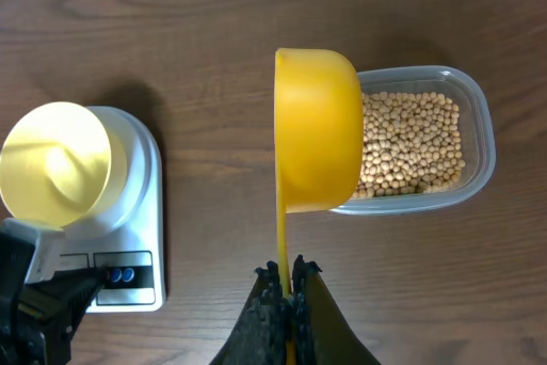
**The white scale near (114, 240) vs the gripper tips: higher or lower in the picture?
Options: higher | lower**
higher

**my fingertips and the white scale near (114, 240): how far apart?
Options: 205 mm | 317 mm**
317 mm

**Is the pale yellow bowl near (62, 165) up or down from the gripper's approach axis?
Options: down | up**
down

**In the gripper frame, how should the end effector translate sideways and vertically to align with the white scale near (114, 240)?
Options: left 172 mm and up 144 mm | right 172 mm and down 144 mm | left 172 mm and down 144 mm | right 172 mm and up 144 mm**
left 172 mm and down 144 mm

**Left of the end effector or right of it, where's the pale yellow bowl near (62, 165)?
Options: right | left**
left

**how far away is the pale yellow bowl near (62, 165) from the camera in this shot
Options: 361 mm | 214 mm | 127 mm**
361 mm

